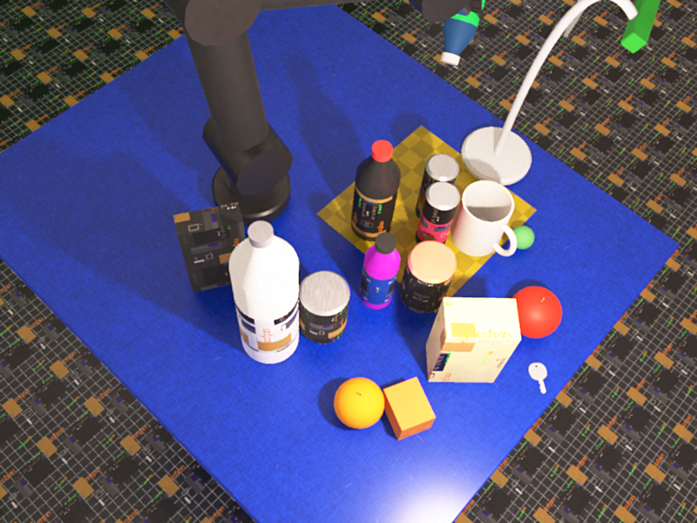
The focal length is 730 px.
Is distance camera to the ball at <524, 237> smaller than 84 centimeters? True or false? false
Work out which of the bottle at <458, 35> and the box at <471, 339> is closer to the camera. the box
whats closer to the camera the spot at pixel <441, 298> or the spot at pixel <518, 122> the spot at pixel <441, 298>
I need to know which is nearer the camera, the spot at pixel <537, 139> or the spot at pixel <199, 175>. the spot at pixel <199, 175>
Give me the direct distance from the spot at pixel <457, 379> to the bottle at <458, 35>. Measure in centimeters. around 56 centimeters
